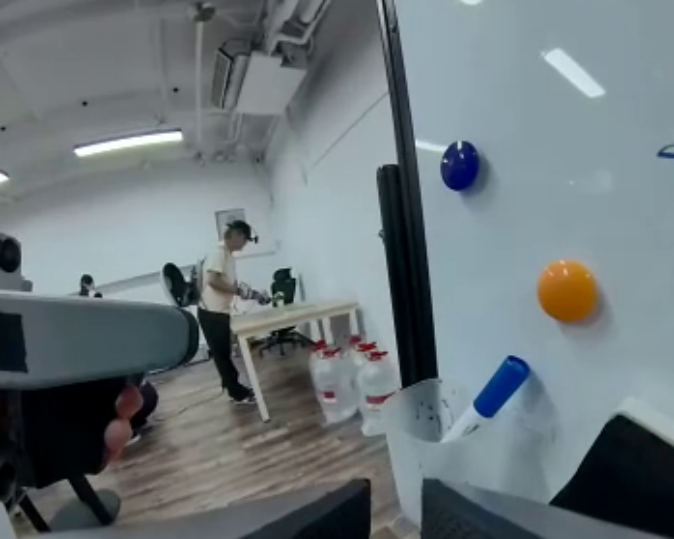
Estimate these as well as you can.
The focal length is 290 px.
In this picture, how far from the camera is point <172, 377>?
That's 3.75 m.
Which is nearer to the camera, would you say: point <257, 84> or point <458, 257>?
Point <458, 257> is closer to the camera.
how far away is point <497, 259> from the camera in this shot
Its depth is about 0.15 m.
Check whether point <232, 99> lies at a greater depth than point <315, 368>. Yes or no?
yes
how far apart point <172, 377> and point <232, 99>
That's roughly 3.48 m.
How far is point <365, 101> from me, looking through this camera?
About 2.05 m from the camera.
